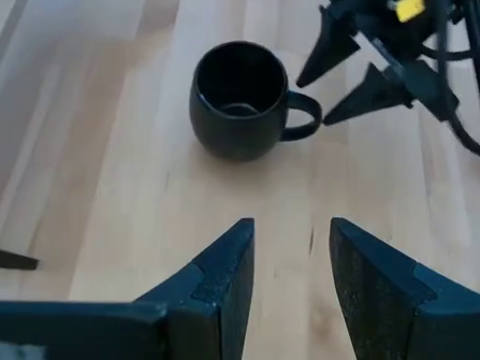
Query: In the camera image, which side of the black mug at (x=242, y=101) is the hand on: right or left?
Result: right
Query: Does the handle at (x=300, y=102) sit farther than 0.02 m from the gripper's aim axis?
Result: yes
